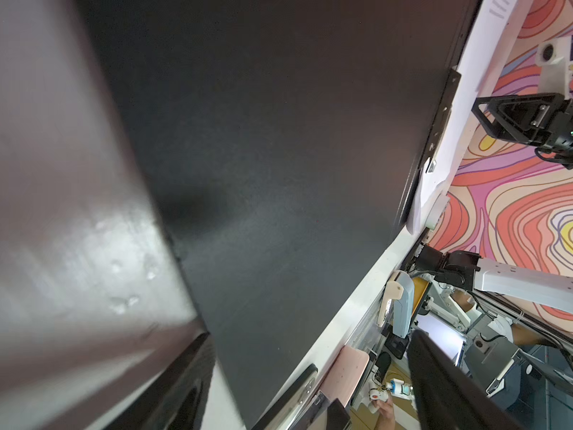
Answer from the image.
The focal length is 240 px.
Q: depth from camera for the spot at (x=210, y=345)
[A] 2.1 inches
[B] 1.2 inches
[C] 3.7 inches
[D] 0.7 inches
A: [C] 3.7 inches
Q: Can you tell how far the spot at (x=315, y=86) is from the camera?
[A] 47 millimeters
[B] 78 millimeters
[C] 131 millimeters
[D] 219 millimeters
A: [B] 78 millimeters
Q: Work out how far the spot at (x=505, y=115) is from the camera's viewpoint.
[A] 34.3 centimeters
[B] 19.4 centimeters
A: [A] 34.3 centimeters
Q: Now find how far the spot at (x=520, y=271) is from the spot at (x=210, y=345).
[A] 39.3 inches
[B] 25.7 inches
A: [B] 25.7 inches
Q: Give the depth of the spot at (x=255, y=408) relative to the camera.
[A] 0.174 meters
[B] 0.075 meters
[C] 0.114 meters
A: [A] 0.174 meters
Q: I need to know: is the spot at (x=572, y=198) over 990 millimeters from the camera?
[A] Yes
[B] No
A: [B] No
